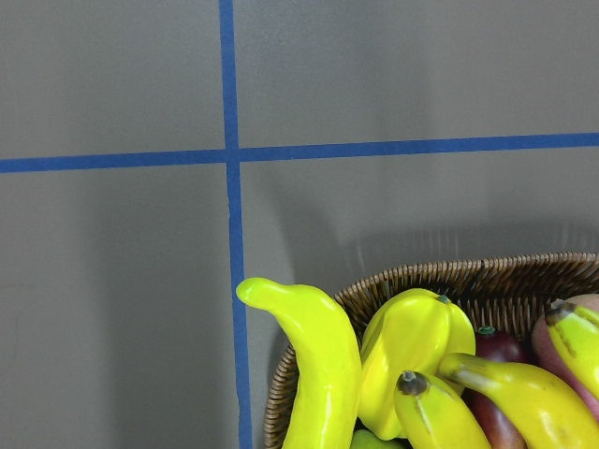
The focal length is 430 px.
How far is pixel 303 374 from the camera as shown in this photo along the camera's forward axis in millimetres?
260

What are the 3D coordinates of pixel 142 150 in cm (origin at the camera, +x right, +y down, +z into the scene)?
(-11.7, -5.4, 32.1)

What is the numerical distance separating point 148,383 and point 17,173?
18.6 centimetres

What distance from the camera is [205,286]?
32.6 centimetres

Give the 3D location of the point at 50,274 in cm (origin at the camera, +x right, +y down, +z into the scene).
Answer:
(-18.8, 3.9, 32.5)

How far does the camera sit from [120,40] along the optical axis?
0.32m

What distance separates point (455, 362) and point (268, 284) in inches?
4.52

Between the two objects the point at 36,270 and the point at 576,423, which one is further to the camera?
the point at 36,270

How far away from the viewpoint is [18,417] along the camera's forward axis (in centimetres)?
32.9

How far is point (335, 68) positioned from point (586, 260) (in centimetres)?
21.6

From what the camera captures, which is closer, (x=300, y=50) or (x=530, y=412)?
(x=530, y=412)

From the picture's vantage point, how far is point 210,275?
326mm

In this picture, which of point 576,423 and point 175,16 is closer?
point 576,423

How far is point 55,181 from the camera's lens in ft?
1.06

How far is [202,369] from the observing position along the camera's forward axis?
328 mm

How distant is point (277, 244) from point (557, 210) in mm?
213

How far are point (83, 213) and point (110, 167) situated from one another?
40 mm

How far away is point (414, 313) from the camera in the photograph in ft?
0.87

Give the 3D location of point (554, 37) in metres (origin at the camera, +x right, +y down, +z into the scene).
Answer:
(0.190, -0.138, 0.320)

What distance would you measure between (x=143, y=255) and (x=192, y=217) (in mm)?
47

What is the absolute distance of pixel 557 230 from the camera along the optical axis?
32.5cm
